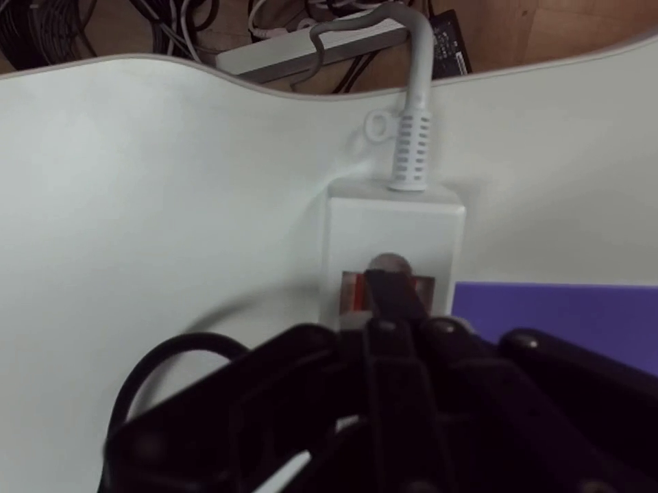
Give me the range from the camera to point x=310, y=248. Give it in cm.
22.2
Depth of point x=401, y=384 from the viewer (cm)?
9.7
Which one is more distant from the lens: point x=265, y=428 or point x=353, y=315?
point x=353, y=315
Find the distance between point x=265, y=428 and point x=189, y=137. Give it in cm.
14.0
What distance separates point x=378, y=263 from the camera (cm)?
18.2
